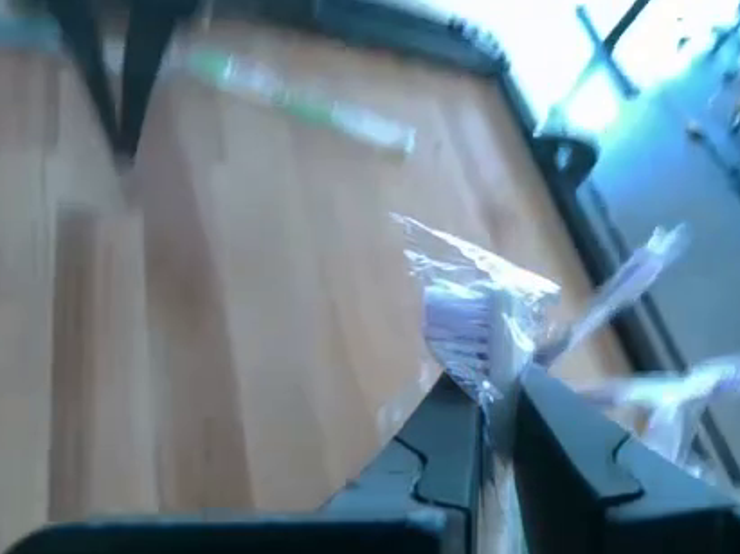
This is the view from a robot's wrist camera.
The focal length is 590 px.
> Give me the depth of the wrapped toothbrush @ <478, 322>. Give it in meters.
0.099 meters
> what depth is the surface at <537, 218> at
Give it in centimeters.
53.0 centimeters
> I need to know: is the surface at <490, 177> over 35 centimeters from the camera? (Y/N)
Y
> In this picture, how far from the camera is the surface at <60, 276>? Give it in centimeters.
33.0 centimeters
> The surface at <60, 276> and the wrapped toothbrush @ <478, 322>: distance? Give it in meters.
0.294 meters
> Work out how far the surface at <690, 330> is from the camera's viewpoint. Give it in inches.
75.6 inches
